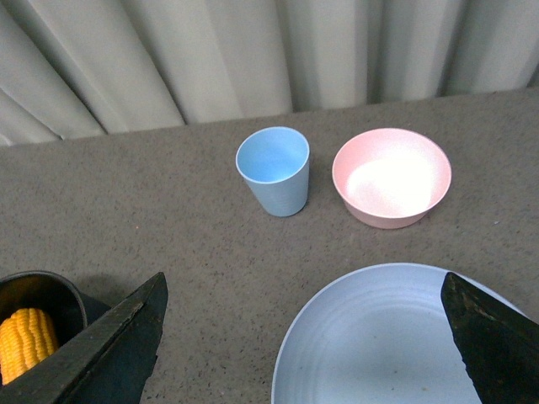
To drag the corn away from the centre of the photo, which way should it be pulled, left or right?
left
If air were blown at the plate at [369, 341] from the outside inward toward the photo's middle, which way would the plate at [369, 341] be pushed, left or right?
left
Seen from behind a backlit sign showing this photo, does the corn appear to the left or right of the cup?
right
